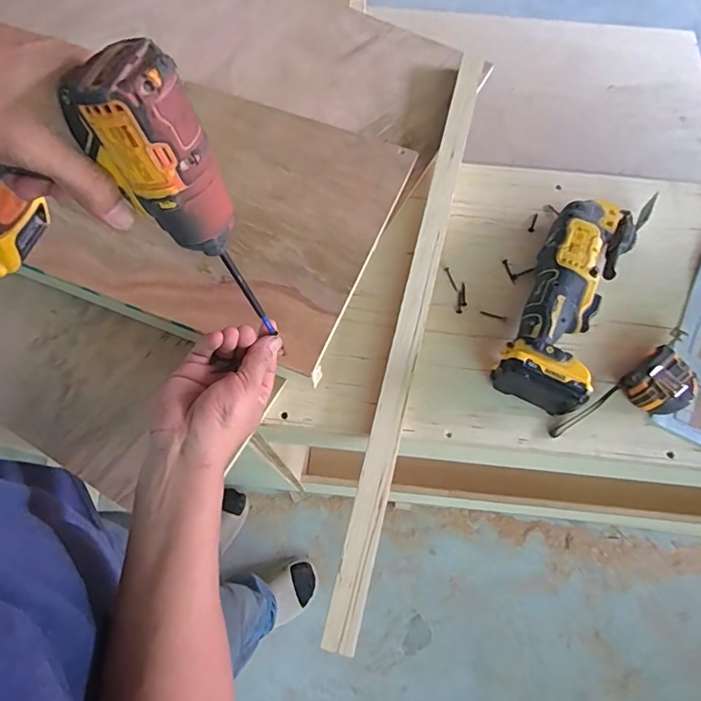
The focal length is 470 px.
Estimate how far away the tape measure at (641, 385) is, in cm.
49.5
